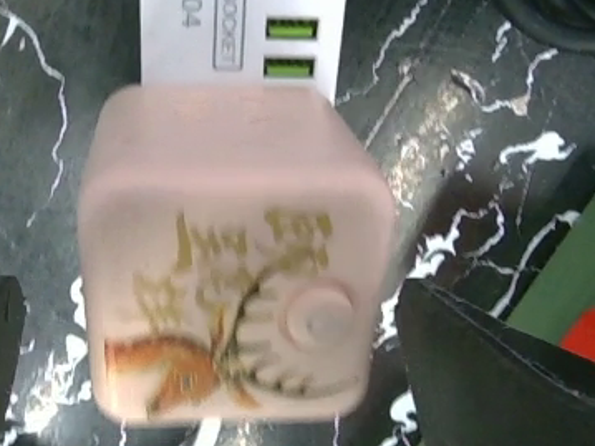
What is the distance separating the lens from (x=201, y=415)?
12.9 cm

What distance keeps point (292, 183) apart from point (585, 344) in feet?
0.435

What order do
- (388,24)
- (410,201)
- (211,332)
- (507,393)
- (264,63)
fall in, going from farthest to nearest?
(410,201) → (388,24) → (264,63) → (211,332) → (507,393)

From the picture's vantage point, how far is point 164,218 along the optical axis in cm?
10.8

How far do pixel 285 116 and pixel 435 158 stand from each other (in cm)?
9.0

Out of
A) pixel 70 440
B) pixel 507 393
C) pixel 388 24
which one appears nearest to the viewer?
pixel 507 393

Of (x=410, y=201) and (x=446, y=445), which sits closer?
(x=446, y=445)

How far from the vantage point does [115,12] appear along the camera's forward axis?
0.573 ft

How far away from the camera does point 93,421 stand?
0.788ft

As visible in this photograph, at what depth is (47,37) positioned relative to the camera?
174 mm

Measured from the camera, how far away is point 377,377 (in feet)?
0.824

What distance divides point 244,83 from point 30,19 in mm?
66

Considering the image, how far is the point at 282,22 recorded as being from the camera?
0.153 metres

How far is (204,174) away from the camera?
0.108 metres

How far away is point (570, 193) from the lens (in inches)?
8.93

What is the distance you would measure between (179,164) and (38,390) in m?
0.158

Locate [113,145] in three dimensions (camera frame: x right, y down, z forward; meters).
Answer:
(-0.034, -0.015, 0.118)

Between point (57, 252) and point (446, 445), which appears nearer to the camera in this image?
point (446, 445)

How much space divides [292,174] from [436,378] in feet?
0.161

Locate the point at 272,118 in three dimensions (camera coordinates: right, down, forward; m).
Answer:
(-0.005, -0.021, 0.133)

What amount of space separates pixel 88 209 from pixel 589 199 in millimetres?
180

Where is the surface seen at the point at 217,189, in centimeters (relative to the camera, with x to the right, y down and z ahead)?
(-1.3, -0.6, 10.8)
